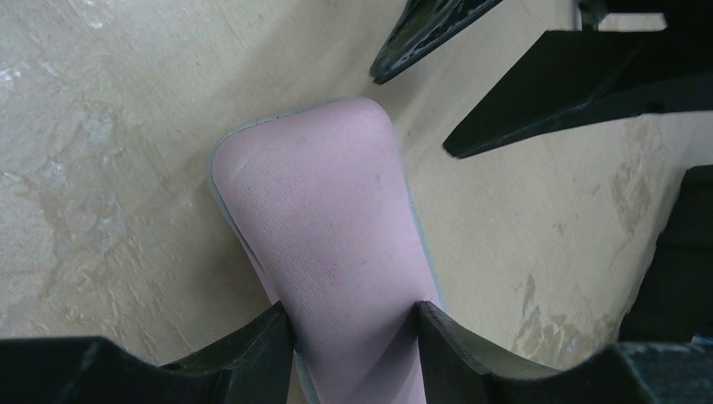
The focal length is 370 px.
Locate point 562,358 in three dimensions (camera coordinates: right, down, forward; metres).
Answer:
(0.176, 0.133, 0.318)

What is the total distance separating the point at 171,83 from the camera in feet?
0.49

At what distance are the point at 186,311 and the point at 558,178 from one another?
292 millimetres

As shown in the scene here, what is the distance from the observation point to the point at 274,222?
0.379 feet

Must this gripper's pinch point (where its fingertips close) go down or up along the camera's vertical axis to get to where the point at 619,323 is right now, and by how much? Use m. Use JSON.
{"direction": "down", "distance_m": 0.085}

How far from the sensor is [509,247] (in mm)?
271

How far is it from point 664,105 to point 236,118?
0.17m

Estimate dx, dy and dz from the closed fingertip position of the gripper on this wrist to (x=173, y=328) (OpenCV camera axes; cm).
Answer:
(-7.7, 1.5, 0.6)

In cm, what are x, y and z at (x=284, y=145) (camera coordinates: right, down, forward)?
(-2.5, -2.0, 11.7)

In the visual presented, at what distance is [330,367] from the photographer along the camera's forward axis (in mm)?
127

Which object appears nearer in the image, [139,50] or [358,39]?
[139,50]

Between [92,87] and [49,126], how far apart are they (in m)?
0.02

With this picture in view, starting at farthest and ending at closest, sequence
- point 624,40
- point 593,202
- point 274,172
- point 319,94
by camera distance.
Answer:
point 593,202 > point 319,94 > point 624,40 > point 274,172

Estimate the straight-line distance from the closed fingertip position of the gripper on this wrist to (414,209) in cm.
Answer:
8.9

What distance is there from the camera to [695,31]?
0.397 feet

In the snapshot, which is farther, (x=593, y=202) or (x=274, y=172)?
(x=593, y=202)

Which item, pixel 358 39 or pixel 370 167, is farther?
pixel 358 39

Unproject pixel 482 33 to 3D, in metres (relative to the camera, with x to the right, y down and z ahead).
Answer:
(0.082, -0.120, 0.250)

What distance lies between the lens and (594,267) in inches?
13.52

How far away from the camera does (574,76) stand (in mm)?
145

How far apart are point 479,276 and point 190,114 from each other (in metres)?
0.20

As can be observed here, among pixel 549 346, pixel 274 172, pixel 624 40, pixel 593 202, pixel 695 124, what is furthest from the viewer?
pixel 695 124

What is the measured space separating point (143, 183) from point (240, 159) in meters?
0.06

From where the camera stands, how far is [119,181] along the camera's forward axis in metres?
0.14

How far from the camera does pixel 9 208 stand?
0.405ft

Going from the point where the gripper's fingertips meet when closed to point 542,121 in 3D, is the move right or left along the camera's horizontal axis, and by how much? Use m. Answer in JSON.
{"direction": "right", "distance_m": 0.076}

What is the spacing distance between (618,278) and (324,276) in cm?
37.5
